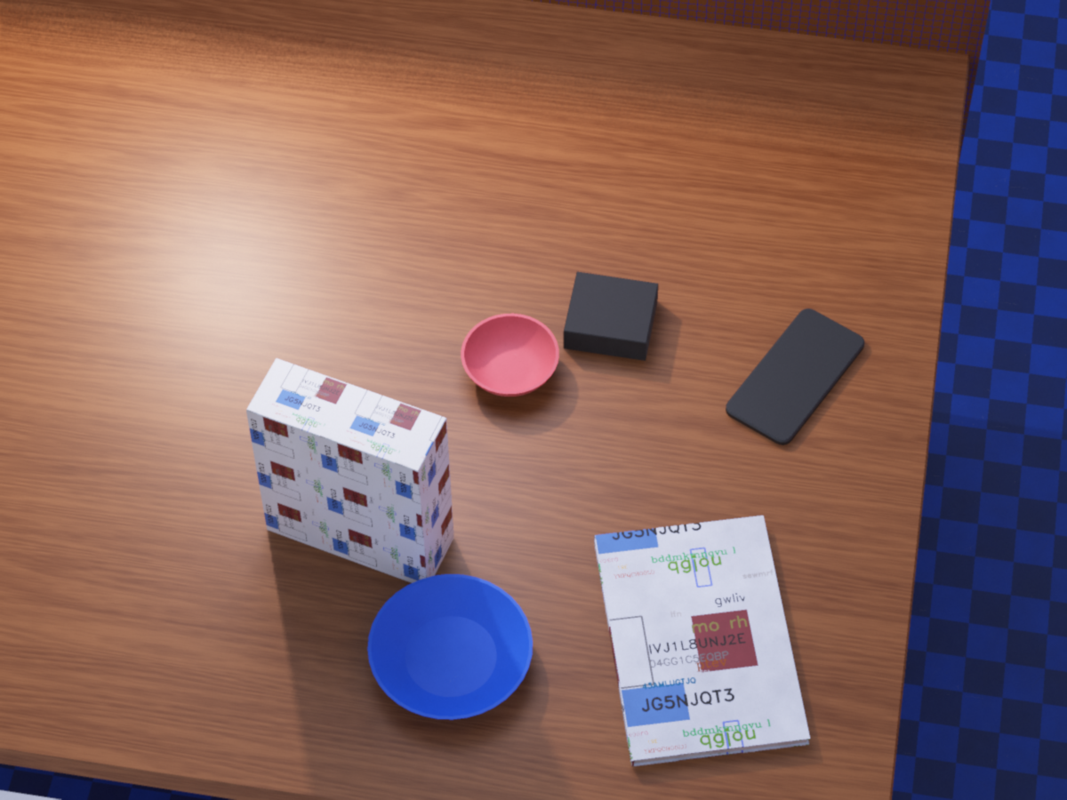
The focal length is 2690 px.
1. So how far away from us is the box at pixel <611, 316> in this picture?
2.58 m
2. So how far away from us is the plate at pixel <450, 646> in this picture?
2.41 m
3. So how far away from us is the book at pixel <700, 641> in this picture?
2.40 m
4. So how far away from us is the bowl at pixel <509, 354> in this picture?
2.59 m
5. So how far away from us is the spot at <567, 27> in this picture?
2.82 m
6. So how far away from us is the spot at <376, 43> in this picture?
2.81 m
